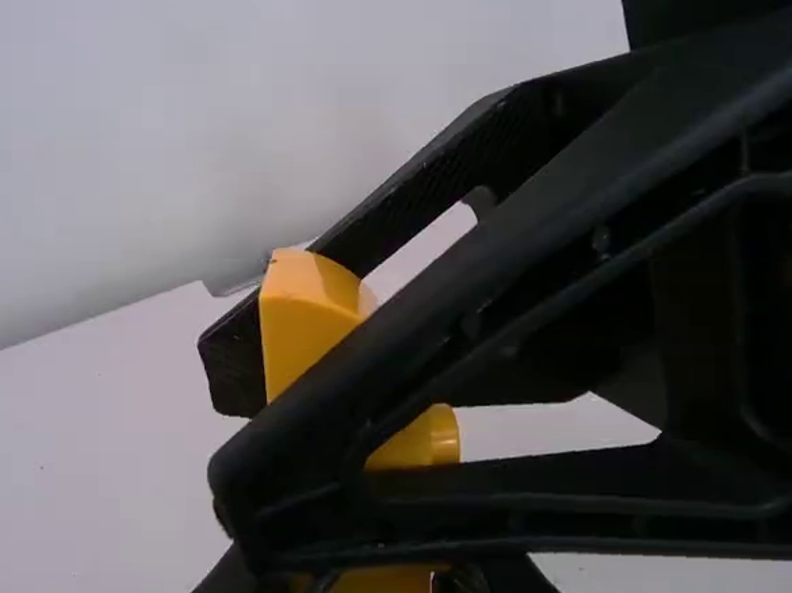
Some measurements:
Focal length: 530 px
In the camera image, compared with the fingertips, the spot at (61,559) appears lower.
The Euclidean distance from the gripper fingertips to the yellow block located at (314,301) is 4.9 cm.
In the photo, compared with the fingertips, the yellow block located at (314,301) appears higher.
